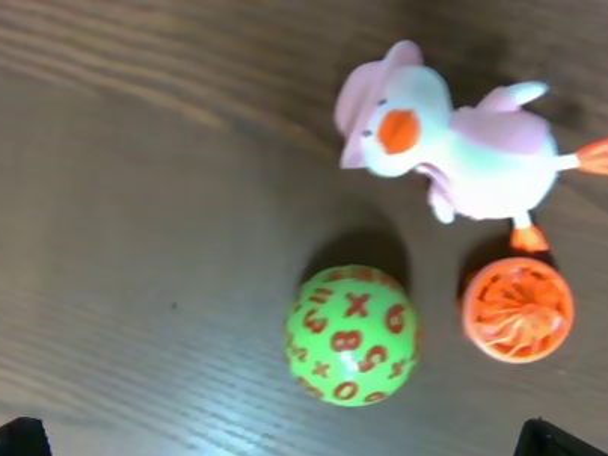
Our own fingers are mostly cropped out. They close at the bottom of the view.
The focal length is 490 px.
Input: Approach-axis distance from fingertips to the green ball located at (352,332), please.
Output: ~103 millimeters
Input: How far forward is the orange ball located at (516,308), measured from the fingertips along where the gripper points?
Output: ~134 millimeters
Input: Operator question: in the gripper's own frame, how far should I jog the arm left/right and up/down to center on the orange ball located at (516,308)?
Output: right by 119 millimeters; down by 48 millimeters
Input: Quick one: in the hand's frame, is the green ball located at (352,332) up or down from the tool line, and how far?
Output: down by 41 millimeters
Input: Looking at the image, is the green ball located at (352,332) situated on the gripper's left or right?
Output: right
